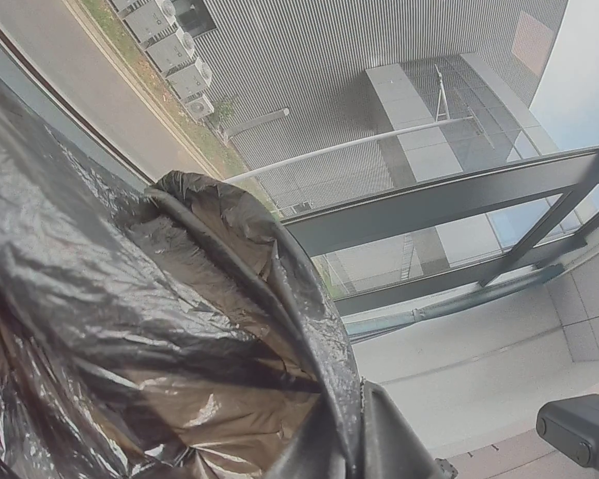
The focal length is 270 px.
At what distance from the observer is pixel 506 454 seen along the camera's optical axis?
6.315 ft

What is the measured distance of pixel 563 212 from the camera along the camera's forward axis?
1.299 m

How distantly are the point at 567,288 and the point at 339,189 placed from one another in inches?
133.38

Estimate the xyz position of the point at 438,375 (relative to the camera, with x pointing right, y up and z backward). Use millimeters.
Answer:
(1653, -1681, -2756)

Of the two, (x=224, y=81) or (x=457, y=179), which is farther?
(x=457, y=179)

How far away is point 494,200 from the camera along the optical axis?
0.893 m

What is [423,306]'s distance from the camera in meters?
2.949

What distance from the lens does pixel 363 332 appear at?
302.2 centimetres

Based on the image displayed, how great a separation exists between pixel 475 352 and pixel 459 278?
1.288m

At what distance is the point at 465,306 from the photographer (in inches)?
108.66

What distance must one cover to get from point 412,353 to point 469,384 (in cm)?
83.2

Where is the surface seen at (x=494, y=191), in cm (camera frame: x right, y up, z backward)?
(78.6, 20.6, -90.5)

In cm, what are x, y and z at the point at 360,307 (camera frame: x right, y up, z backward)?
(56.6, -64.4, -243.9)

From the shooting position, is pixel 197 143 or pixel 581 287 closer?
pixel 197 143

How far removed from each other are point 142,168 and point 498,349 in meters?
3.793

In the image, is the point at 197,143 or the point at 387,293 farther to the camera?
the point at 387,293

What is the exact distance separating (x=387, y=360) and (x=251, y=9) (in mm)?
3475

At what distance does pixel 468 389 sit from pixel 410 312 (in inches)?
49.29

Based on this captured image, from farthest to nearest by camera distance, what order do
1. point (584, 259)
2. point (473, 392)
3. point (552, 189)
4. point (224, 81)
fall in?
1. point (473, 392)
2. point (584, 259)
3. point (552, 189)
4. point (224, 81)

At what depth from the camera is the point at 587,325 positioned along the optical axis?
1869 millimetres

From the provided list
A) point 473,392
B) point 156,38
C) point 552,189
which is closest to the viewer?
point 156,38

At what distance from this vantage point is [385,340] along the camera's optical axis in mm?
3142

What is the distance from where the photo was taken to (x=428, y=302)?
2.950 metres
